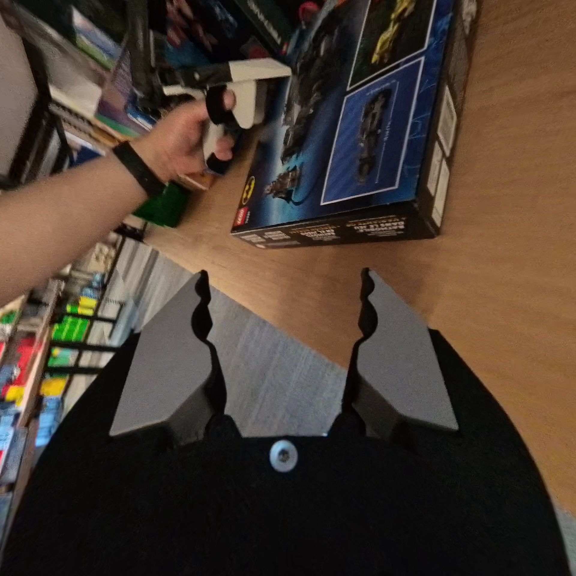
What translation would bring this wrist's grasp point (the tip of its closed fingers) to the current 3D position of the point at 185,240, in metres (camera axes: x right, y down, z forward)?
(-0.210, -0.085, 0.347)

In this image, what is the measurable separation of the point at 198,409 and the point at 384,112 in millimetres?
189

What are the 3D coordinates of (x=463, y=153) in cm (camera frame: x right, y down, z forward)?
(11.6, -8.9, 16.0)

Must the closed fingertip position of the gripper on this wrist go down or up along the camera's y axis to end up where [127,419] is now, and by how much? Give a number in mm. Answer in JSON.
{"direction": "down", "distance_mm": 46}

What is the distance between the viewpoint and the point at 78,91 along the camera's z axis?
52.90 inches

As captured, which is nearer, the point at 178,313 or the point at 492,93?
the point at 178,313

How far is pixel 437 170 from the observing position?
0.465ft

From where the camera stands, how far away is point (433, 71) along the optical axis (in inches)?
5.38

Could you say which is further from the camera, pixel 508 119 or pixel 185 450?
pixel 508 119

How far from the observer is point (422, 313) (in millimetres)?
150

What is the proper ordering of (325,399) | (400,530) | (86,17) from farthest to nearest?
(325,399), (86,17), (400,530)

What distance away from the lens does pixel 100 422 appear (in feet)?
0.196

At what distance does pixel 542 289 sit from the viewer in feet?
0.381

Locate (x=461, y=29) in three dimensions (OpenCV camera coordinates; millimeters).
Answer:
(107, -160, 149)

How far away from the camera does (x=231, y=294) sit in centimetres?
31.5

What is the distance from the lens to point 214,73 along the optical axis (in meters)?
0.253

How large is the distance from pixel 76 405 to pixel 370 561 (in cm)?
7.4

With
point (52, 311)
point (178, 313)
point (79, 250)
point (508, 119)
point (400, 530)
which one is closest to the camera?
point (400, 530)

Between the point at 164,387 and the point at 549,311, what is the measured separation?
16.3 cm

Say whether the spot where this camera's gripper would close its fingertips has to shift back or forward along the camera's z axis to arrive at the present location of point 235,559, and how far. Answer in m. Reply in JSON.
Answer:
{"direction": "back", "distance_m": 0.115}

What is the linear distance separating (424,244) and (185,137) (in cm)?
30.9

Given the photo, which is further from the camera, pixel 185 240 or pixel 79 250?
pixel 185 240

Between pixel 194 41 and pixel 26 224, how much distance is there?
15.45 inches

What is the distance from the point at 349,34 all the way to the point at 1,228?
0.376m

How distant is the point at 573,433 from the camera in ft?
0.323

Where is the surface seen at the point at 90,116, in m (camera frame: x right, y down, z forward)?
(-1.316, -1.144, 1.610)

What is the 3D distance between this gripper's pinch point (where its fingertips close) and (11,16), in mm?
802
